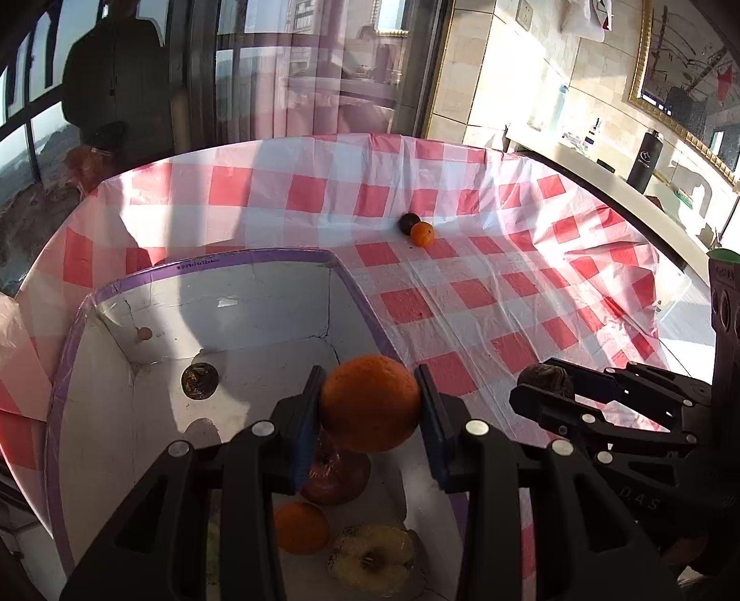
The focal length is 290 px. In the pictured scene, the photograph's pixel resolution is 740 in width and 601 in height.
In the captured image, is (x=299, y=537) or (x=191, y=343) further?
(x=191, y=343)

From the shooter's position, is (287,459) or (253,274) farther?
(253,274)

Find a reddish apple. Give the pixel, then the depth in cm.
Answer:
(335,481), 16.9 cm

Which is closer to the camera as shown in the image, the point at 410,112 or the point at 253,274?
the point at 253,274

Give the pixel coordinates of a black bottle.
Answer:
[648,157]

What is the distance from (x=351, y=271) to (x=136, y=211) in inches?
12.01

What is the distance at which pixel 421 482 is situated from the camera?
15.8cm

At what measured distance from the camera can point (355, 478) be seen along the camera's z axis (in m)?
0.174

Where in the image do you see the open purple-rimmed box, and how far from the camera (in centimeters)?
[208,266], 21.6 centimeters

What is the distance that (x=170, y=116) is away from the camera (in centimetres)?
26.5

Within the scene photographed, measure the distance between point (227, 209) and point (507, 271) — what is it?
0.446 metres

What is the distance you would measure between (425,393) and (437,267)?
14.08 inches

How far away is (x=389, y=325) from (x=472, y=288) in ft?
0.507

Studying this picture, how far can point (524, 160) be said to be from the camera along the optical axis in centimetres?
50.7

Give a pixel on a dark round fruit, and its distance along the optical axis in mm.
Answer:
(199, 380), 230 mm

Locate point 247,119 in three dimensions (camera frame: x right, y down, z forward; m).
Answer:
(-0.257, -0.378, 0.484)

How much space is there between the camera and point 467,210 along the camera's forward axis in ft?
1.762

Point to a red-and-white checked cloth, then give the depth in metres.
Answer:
(491,294), 0.408 metres

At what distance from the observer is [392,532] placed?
160 millimetres

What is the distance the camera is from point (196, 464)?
6.1 cm

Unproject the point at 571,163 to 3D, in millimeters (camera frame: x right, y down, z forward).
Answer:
(511, -351, 548)

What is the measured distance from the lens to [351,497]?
0.174m
